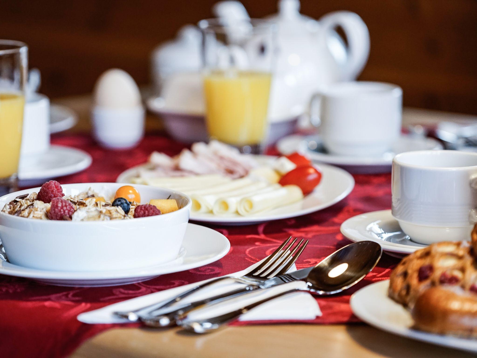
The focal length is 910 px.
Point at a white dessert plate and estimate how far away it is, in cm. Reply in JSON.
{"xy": [306, 205], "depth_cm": 85.0}
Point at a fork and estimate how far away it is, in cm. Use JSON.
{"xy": [243, 279], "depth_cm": 63.6}
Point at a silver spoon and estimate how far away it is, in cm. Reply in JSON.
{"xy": [315, 281], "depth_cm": 63.4}
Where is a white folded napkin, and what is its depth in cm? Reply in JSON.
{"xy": [256, 314], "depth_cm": 59.1}
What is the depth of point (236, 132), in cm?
114.8
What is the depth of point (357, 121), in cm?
104.8
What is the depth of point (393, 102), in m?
1.053
